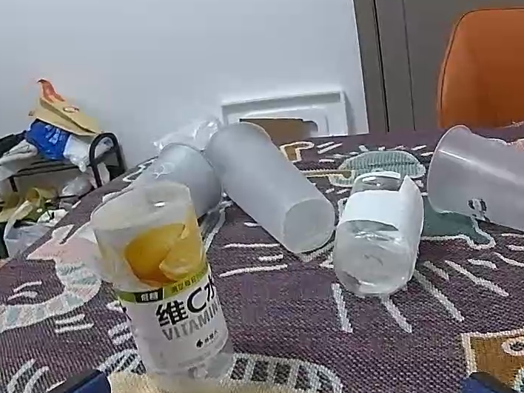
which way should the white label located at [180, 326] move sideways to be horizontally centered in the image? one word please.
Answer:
right
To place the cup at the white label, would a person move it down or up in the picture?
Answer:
down
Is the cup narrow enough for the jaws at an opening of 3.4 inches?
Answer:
yes
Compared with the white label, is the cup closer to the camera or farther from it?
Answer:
farther
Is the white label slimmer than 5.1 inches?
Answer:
yes
